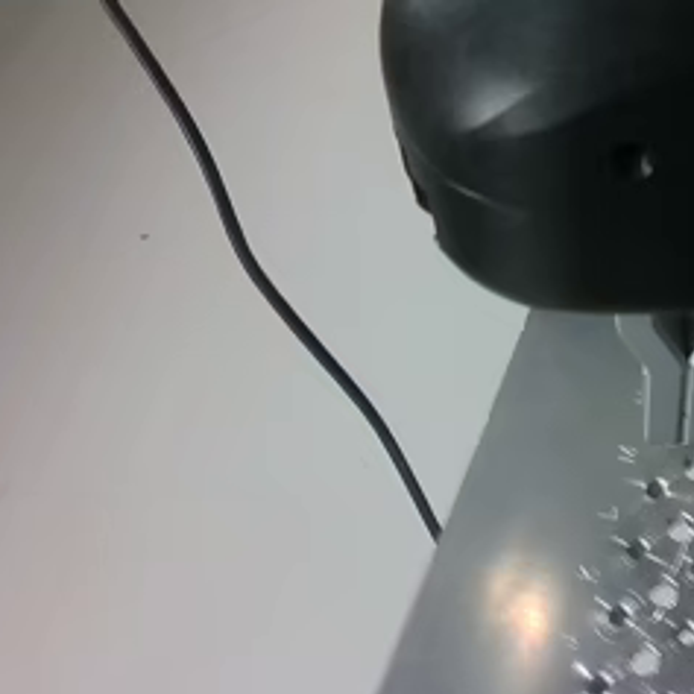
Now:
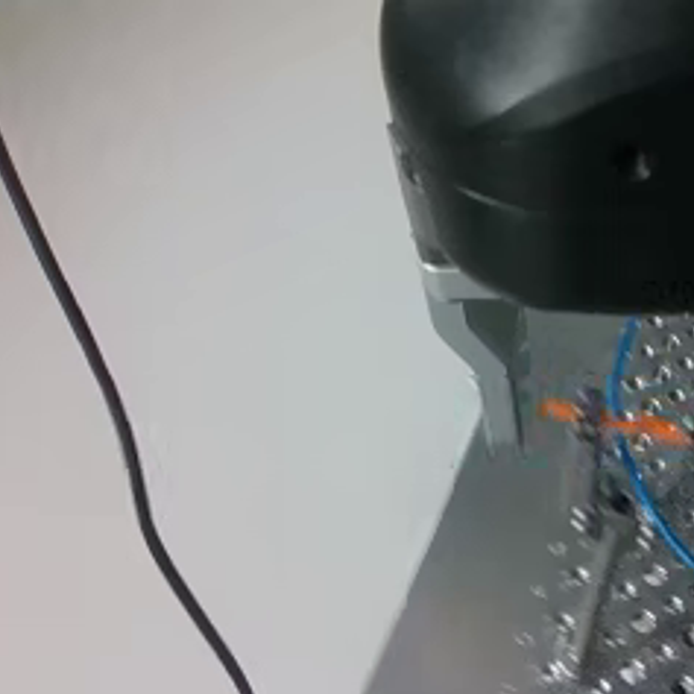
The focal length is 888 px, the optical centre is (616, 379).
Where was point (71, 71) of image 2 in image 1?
out of view
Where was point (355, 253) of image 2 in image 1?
out of view
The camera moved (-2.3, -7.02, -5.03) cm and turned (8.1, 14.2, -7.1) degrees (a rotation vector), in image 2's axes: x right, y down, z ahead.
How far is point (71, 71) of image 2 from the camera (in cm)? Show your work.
Same point in image 1: out of view, so can't triangulate
Depth by eye ≈ 50.6 cm
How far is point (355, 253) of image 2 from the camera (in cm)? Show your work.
Same point in image 1: out of view, so can't triangulate
Depth by eye ≈ 45.9 cm
